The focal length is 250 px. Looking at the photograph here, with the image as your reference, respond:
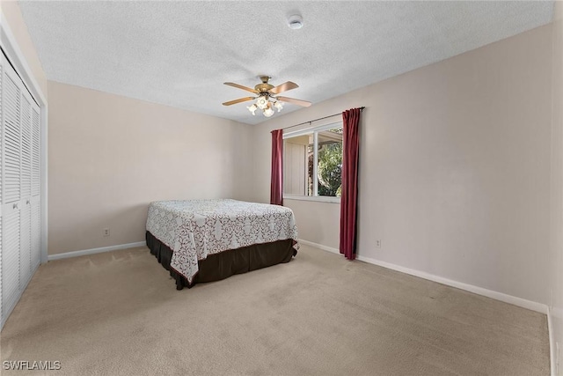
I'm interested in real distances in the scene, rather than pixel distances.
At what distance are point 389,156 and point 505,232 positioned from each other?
1440mm

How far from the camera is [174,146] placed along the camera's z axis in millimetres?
4578

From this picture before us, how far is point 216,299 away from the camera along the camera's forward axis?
2.34 m

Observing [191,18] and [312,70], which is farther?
[312,70]

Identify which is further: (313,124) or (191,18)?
(313,124)

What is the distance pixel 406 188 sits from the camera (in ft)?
10.2

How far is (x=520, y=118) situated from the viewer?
2.29 m

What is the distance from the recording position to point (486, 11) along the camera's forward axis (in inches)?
78.6

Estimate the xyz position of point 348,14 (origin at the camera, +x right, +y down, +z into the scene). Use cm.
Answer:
(55, -142, 204)

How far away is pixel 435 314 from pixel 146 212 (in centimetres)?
428

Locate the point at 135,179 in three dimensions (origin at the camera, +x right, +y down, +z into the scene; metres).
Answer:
(-2.44, -0.15, 4.15)

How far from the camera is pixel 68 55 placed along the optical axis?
108 inches

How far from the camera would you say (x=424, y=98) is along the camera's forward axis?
2939 mm

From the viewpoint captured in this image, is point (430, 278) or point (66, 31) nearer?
point (66, 31)

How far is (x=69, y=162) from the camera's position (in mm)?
3539

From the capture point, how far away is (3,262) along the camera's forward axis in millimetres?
1891

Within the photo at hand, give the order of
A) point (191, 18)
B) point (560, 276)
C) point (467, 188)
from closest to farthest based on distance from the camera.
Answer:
point (560, 276) → point (191, 18) → point (467, 188)

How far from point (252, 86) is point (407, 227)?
9.20 feet

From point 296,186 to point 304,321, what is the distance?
316cm

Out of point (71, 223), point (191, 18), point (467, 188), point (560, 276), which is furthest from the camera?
point (71, 223)

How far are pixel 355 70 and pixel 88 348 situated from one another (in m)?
3.60

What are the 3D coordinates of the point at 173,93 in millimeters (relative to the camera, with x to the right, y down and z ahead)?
(-1678, -1466, 3855)

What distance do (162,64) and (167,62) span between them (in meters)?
0.10
